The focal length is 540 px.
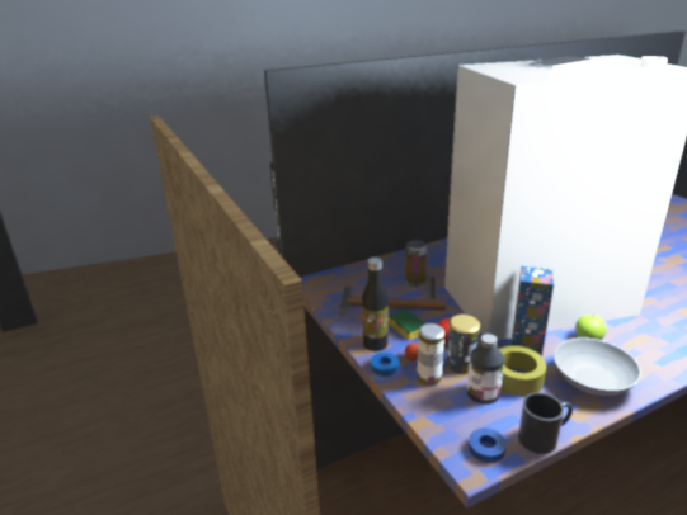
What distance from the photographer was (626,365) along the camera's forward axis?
1175 mm

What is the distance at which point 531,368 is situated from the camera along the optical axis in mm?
1198

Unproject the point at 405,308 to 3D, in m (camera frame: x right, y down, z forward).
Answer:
(0.167, 0.138, 1.457)

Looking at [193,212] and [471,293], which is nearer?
[193,212]

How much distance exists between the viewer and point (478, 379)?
3.631 ft

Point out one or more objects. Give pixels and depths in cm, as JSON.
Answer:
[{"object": "hammer", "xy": [393, 303], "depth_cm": 144.7}, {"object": "bowl", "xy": [597, 367], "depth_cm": 121.1}, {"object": "bottle", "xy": [485, 372], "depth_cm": 108.9}]

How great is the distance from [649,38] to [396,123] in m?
1.053

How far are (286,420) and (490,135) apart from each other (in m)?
0.758

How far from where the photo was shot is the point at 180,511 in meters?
1.883

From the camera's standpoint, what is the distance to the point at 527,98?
1050mm

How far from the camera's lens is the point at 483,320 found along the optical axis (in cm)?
132.4

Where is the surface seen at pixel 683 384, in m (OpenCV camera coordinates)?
(0.736, 0.276, 1.157)

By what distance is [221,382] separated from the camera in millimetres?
1222

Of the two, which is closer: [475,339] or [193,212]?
[193,212]

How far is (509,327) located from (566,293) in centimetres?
16.2

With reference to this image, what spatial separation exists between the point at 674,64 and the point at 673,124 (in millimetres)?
1075

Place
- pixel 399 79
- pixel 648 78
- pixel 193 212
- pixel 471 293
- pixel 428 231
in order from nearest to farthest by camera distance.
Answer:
pixel 193 212 < pixel 648 78 < pixel 471 293 < pixel 399 79 < pixel 428 231

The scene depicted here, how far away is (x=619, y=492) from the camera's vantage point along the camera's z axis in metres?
1.871
